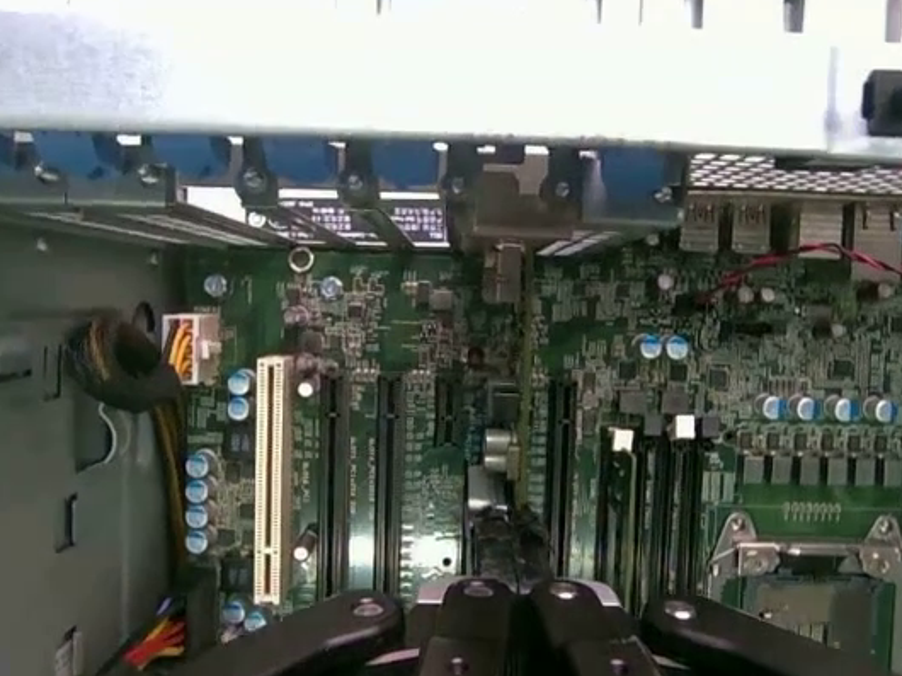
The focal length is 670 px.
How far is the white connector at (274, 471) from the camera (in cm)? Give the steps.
Actual size ~ 8.6 cm
Edges: (274, 356), (274, 603)
Size in pixels = 603 - 356 = 247 px
Distance from the camera = focal length * actual size / size in pixels = 670 * 8.6 / 247 = 23.3 cm
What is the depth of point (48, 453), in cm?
17.5
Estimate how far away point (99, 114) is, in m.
0.090
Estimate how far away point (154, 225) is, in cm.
16.7
